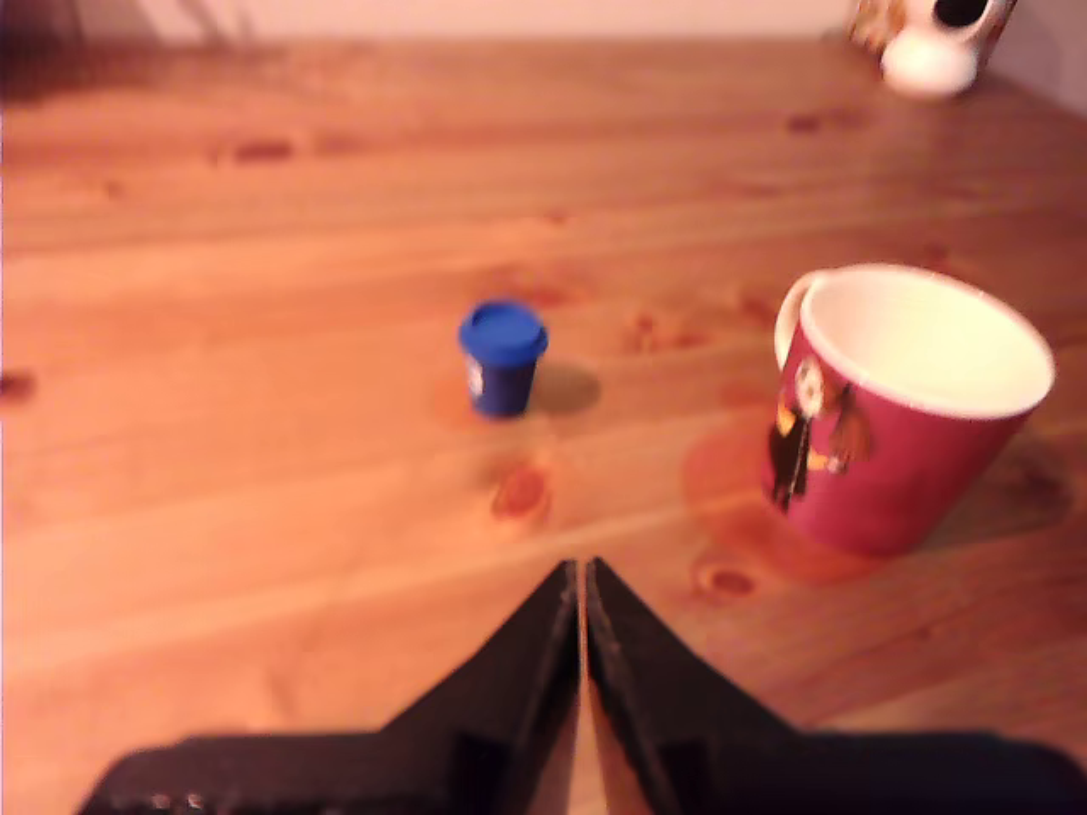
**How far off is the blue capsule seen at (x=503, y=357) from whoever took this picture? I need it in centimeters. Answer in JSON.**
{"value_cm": 30.2}

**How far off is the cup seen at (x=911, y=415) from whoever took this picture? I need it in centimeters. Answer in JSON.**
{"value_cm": 23.9}

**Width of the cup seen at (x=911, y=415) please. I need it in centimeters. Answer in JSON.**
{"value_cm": 10.4}

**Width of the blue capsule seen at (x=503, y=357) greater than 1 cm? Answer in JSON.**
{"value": true}

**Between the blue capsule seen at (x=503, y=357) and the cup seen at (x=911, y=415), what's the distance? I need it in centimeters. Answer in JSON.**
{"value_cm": 14.6}

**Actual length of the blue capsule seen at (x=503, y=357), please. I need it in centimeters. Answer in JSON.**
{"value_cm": 5.0}

